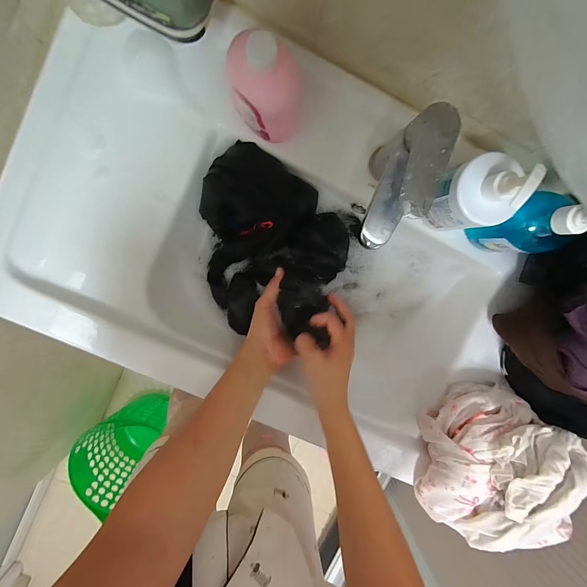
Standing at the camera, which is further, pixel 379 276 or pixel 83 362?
pixel 83 362

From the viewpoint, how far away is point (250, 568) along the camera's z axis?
1.136 ft

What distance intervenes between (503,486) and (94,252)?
63.7 centimetres

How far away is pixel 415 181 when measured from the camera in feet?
0.965

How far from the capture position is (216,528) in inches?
15.98

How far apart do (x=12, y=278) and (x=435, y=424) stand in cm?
61.5

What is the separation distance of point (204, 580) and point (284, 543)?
11.6cm

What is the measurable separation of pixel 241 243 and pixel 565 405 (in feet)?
1.714

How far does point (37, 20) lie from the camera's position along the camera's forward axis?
341 millimetres

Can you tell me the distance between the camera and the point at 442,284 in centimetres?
50.4

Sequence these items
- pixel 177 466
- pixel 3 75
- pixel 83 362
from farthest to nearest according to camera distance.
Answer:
pixel 83 362, pixel 3 75, pixel 177 466

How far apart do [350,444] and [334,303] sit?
0.605ft

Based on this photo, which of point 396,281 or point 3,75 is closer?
point 3,75

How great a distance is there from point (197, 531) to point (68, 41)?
0.563 meters

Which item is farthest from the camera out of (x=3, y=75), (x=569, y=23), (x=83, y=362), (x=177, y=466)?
(x=83, y=362)

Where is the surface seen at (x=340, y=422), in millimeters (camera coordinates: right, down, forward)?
(56, 153, 352)

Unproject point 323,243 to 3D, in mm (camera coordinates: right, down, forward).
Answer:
(46, -79, 465)

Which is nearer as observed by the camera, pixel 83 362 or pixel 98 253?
pixel 98 253

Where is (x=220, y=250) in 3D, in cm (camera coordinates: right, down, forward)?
(-11.9, -7.1, 48.6)

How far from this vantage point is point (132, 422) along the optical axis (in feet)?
3.312

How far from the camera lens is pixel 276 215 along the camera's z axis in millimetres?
457

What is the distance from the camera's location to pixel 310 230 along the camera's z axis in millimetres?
468

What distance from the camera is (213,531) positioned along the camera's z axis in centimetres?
40.0
